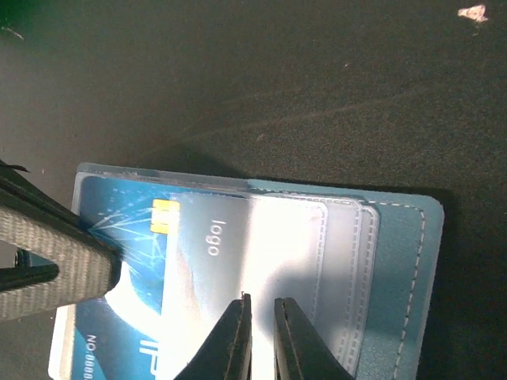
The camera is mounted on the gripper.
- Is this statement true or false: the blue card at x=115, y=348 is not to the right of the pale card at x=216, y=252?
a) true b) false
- a
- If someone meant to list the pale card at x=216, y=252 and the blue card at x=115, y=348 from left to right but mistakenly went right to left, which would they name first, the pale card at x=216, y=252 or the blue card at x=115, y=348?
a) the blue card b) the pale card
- b
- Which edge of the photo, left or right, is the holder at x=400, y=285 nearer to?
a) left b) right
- b
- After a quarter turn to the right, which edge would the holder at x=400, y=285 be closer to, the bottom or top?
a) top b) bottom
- b
